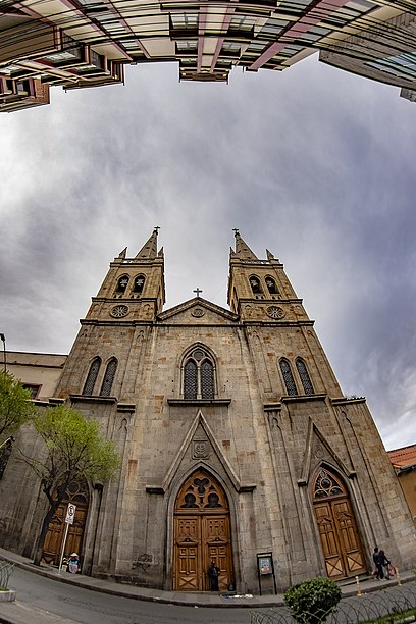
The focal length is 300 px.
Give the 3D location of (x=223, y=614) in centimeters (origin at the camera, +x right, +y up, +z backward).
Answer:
(56, -1071, -1081)

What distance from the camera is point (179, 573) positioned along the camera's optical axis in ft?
44.4

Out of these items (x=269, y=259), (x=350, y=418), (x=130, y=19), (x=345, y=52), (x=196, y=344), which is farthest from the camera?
(x=269, y=259)

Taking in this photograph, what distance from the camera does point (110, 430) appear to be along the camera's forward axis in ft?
54.1

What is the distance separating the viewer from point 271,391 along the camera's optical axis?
60.3ft

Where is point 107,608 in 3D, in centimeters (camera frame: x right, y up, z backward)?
(-335, -988, -1018)

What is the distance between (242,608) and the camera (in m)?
11.6

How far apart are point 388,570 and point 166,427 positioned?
39.6 ft

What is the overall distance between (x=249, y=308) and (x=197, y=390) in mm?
7721

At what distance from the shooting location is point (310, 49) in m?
12.7

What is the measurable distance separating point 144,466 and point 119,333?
29.9 ft

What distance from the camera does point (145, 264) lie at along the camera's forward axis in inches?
1115

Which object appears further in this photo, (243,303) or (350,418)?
(243,303)

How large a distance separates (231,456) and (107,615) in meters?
8.13

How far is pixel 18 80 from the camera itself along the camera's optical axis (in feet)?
45.2

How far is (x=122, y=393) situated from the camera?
1784 cm

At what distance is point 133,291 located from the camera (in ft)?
85.7

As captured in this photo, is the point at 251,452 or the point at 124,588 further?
the point at 251,452

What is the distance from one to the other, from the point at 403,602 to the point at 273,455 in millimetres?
6828

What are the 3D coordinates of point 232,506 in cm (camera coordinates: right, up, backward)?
(121, -937, -1471)

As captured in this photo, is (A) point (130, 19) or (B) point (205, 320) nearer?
(A) point (130, 19)

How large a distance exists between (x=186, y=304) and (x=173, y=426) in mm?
9993

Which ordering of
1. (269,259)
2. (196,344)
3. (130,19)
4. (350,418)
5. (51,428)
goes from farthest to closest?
1. (269,259)
2. (196,344)
3. (350,418)
4. (51,428)
5. (130,19)
